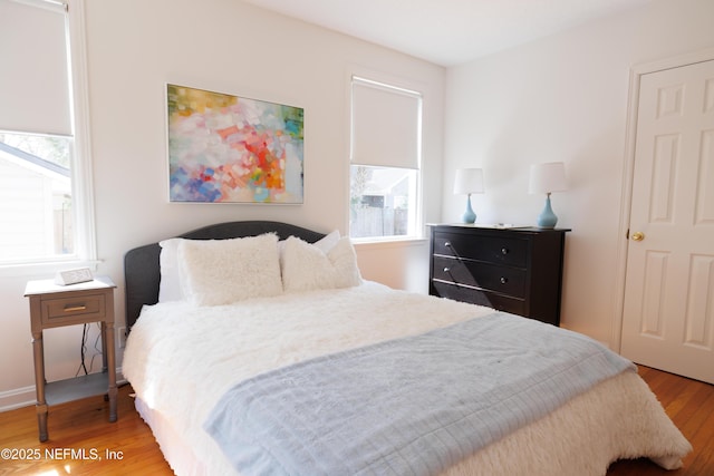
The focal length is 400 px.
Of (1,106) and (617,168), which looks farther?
(617,168)

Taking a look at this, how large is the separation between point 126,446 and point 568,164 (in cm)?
356

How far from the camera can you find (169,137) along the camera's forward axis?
2570 mm

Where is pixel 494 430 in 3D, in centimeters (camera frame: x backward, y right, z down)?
(-113, 39, 55)

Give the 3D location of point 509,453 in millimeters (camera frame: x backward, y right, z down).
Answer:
(-1151, 443, 627)

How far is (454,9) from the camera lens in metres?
2.90

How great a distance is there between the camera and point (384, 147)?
376 cm

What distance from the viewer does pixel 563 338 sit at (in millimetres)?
1746

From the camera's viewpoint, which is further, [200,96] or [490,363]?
[200,96]

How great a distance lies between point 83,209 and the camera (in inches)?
92.5

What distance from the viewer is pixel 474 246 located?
11.1ft

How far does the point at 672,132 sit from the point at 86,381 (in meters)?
4.04

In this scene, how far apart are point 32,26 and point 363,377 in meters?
2.55

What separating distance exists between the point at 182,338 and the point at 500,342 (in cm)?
139

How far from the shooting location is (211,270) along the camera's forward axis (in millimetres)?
2297

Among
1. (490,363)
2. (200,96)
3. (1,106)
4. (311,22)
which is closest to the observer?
(490,363)

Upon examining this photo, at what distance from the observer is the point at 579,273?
326 cm

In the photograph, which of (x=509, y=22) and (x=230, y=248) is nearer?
(x=230, y=248)

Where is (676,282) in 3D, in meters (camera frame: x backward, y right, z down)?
(-2.78, 2.25, 0.31)

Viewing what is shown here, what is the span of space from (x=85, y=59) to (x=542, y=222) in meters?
3.33

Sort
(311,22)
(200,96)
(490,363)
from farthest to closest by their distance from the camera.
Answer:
(311,22) → (200,96) → (490,363)

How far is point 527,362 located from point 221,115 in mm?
2422

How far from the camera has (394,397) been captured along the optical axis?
46.6 inches
